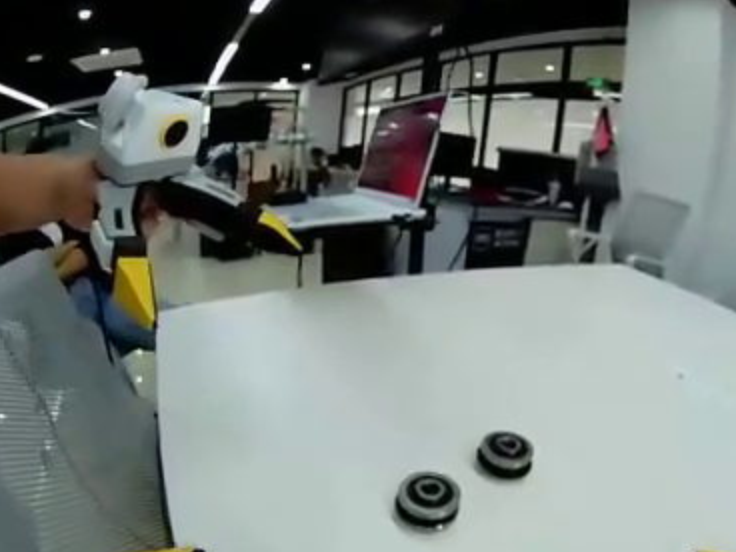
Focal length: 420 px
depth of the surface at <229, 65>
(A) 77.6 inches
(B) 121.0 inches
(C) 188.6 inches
(C)
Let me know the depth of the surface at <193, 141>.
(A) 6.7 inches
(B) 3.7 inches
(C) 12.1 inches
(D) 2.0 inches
(C)
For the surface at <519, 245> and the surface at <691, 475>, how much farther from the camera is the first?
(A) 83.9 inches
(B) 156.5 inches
(A)
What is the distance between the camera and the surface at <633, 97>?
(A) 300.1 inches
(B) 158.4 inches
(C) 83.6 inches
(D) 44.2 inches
(C)
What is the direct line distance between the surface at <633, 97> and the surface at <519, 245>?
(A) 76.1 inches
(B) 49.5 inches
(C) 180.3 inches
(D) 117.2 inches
(B)
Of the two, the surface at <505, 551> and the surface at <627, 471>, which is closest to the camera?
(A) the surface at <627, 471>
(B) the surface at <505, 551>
(B)
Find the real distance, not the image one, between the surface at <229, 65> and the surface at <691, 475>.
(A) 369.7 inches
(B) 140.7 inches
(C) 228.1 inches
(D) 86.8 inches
(C)
